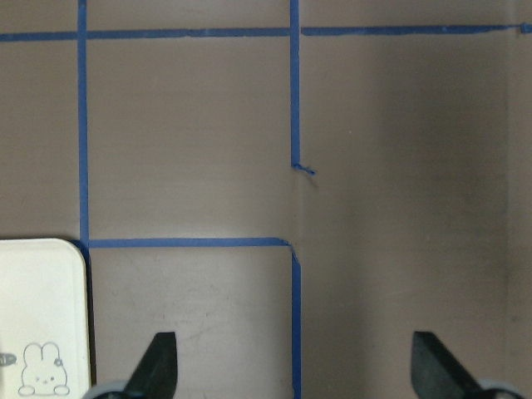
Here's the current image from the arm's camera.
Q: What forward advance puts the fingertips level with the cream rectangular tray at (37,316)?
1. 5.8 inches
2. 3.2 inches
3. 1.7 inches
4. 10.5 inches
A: 4.
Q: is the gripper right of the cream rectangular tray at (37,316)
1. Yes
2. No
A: 1.
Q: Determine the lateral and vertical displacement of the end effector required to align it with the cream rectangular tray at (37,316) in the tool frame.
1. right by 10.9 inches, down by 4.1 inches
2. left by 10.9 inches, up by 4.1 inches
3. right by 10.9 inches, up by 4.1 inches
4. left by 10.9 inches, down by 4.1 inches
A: 4.
